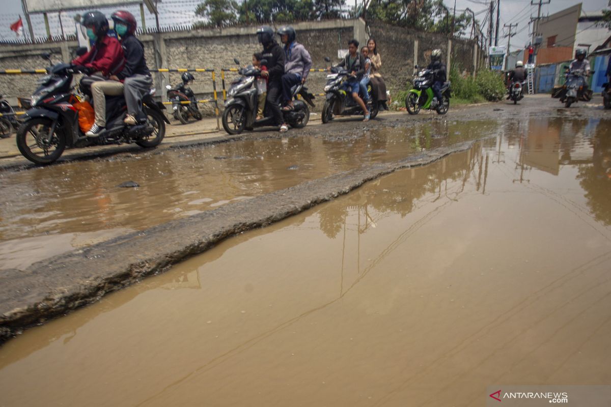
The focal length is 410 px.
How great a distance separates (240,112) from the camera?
7117 millimetres

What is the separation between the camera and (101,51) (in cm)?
510

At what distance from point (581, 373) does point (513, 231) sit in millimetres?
1141

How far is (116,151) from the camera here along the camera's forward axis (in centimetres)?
555

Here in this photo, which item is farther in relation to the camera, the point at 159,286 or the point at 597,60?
the point at 597,60

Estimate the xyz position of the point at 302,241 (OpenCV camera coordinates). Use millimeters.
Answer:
(-15, 207, 2215)

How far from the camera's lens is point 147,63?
10906mm

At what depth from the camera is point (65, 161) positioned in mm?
4914

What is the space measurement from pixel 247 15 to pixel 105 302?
1116 centimetres

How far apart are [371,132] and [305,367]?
5.92 metres

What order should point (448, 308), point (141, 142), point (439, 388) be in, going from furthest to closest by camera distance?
point (141, 142) > point (448, 308) > point (439, 388)

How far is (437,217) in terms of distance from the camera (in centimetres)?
249

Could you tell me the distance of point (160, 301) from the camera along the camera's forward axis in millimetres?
1659

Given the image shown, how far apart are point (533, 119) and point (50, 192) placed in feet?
27.8

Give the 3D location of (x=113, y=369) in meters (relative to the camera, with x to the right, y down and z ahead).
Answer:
(-0.61, 0.52, 1.28)

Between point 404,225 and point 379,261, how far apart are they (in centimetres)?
53

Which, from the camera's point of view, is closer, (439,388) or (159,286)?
(439,388)

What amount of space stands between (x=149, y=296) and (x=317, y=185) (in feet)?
5.84

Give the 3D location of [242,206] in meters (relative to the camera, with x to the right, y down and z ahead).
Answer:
(-0.42, 0.02, 2.71)

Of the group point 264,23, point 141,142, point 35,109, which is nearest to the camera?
point 35,109

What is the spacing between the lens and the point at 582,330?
1359 mm

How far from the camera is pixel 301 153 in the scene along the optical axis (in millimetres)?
4906

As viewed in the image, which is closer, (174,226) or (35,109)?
(174,226)
